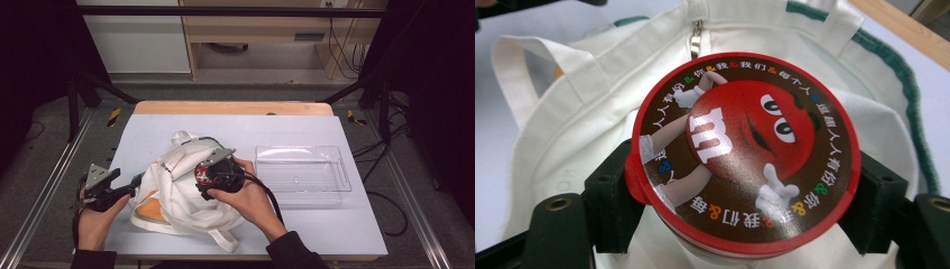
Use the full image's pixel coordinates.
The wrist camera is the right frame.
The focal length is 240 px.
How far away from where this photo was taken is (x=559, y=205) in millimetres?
66

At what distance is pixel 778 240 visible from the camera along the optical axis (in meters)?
0.06

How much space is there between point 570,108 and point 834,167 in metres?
0.18

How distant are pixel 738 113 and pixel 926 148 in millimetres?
126

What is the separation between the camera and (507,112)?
238 millimetres

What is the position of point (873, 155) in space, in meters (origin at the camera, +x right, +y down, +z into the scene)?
(0.109, 0.014, 0.163)

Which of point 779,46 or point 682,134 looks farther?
point 779,46

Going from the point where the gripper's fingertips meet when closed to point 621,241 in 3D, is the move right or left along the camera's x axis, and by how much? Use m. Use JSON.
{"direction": "left", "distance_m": 0.035}

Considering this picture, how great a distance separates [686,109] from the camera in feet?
0.27

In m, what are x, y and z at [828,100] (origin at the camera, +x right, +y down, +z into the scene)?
(0.040, -0.012, 0.084)

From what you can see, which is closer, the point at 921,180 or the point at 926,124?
the point at 921,180

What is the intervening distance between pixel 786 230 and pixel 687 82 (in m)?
0.06

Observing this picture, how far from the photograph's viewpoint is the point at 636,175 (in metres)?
0.07

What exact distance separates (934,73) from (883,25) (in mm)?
116

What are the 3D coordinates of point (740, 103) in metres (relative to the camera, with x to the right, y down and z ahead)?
(0.010, -0.010, 0.083)

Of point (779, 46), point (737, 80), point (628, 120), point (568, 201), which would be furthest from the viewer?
point (779, 46)

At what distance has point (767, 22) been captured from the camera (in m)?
0.21

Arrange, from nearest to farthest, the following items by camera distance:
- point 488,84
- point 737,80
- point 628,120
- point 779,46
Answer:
point 737,80
point 628,120
point 779,46
point 488,84

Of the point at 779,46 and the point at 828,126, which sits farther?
the point at 779,46

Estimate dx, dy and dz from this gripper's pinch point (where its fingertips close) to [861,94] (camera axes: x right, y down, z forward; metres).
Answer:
(0.103, -0.036, 0.069)

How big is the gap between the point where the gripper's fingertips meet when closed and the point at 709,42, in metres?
0.14

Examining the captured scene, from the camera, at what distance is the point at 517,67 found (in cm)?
21.3

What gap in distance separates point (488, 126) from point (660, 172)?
0.834ft

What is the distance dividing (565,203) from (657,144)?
0.096 feet

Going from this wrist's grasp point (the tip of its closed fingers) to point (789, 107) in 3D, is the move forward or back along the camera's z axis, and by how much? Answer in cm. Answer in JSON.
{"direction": "back", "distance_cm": 3.0}

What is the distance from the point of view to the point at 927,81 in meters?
0.29

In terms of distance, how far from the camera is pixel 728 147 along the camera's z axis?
0.07m
